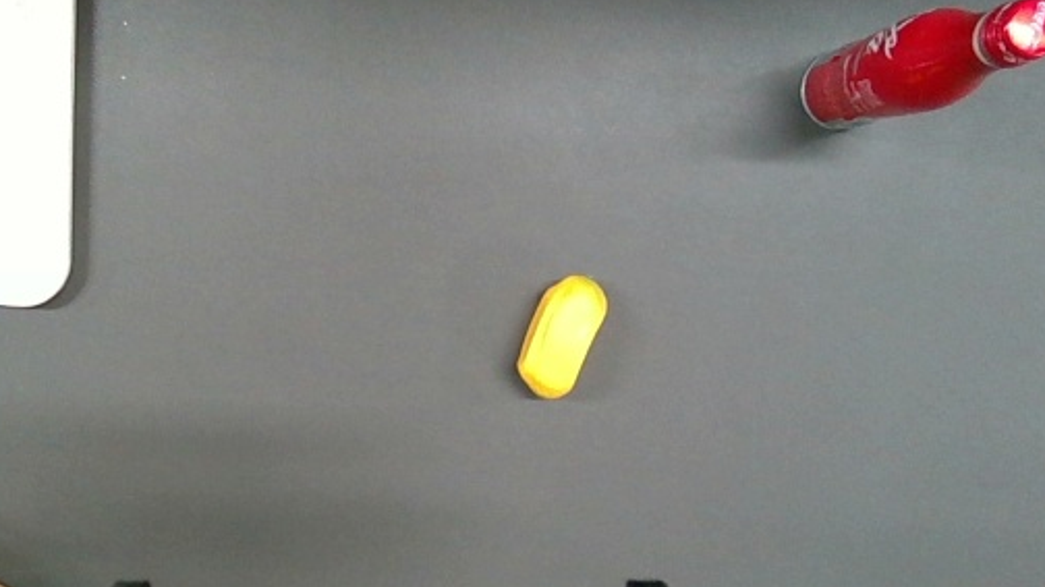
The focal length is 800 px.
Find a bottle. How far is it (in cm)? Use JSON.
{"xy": [929, 61], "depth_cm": 39.5}
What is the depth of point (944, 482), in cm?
55.5
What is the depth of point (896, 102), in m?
0.43
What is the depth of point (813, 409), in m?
0.55
